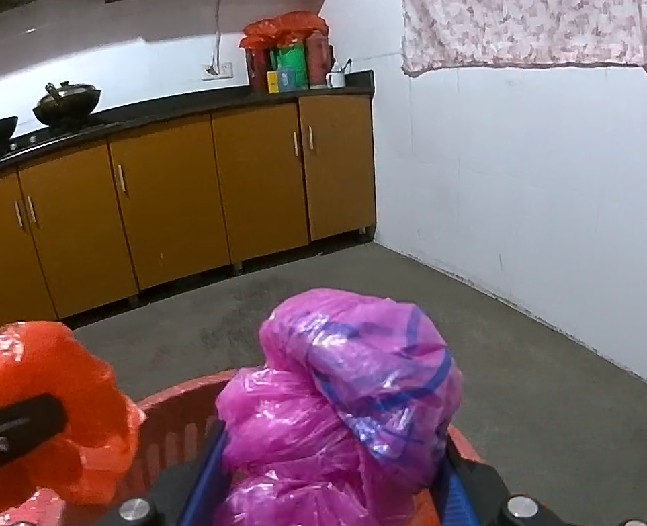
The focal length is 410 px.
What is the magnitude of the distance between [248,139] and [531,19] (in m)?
1.141

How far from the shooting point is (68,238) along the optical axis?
137.3 centimetres

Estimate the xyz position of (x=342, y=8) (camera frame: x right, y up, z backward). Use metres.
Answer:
(0.088, 1.305, -1.808)

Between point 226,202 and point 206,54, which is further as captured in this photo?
point 206,54

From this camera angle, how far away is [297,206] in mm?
1817

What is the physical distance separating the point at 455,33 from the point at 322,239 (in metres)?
1.171

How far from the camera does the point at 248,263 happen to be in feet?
6.204

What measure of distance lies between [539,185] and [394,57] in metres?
0.850

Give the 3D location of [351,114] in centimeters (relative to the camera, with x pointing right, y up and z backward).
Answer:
(12.4, 67.8, -179.0)

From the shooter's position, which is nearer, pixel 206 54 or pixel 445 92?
pixel 445 92

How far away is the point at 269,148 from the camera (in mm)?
1673

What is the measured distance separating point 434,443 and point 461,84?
149.0cm

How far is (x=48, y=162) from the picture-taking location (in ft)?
4.127

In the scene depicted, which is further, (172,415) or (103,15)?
(103,15)

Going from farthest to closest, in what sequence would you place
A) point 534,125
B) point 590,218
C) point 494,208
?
point 494,208, point 534,125, point 590,218

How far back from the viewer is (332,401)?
0.091m

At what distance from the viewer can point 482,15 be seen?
45.14 inches

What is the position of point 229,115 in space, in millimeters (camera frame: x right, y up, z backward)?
(-370, 599, -1550)

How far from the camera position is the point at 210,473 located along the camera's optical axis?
3.31 inches

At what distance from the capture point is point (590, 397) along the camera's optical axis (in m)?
0.883

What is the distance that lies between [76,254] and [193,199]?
0.517m

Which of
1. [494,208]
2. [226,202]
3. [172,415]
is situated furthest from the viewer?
[226,202]

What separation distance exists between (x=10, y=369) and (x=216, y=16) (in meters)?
2.271
